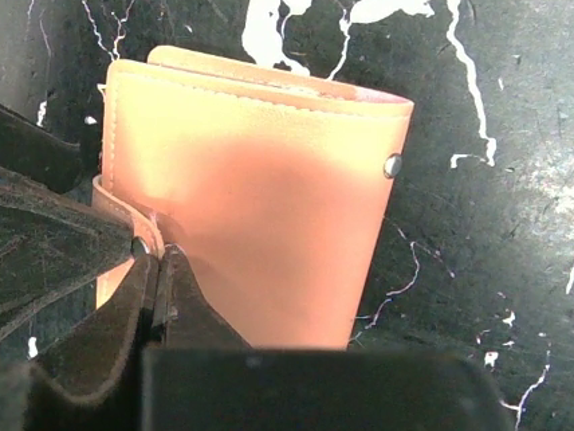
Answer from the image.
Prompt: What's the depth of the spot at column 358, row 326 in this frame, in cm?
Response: 18.0 centimetres from the camera.

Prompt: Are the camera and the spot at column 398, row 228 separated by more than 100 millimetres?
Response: yes

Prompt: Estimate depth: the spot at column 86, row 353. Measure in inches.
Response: It's 3.1 inches away.

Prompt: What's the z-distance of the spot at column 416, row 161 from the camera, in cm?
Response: Somewhere near 15.9 centimetres.

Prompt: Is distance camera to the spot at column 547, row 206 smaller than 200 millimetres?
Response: yes

